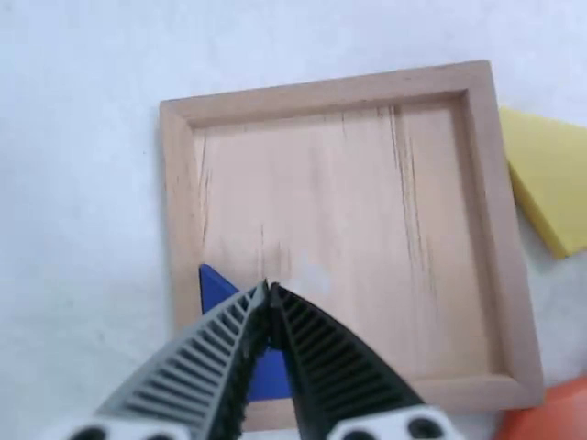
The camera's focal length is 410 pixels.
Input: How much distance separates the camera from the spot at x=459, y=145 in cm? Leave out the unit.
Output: 16.1
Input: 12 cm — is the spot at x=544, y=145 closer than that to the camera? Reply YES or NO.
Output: NO
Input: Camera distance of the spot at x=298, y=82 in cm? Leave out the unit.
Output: 16.6
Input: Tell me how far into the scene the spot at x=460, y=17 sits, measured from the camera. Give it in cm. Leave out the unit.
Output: 16.6
